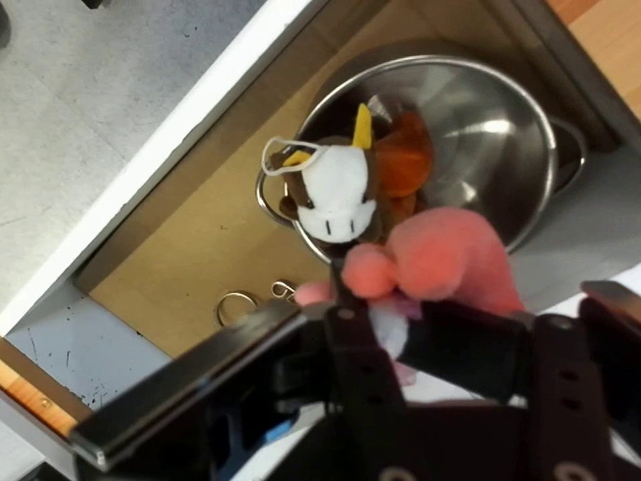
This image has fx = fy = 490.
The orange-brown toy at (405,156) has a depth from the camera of 23.6 cm.
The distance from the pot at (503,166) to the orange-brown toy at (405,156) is 4.7 cm.
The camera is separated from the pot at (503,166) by 23.9 cm.
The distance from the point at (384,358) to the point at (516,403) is 2.5 cm.
